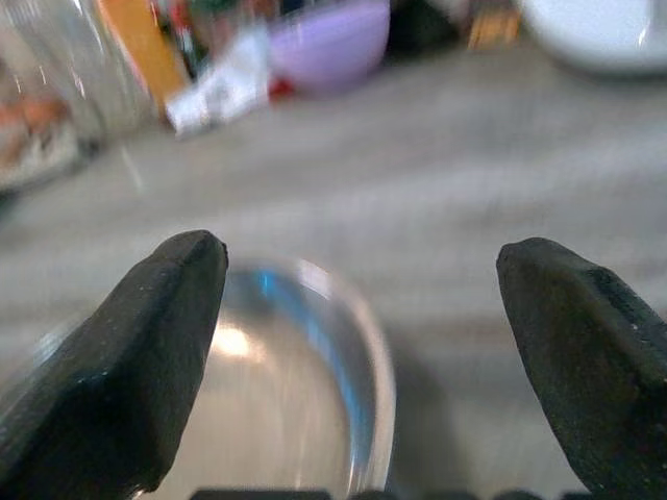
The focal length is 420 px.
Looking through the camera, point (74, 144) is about 0.48 m away.
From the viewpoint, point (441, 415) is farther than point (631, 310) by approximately 0.06 m.
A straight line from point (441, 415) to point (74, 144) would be 0.51 m long.
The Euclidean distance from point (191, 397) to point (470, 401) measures 0.09 m.
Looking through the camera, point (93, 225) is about 0.33 m away.
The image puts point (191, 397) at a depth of 0.07 m.
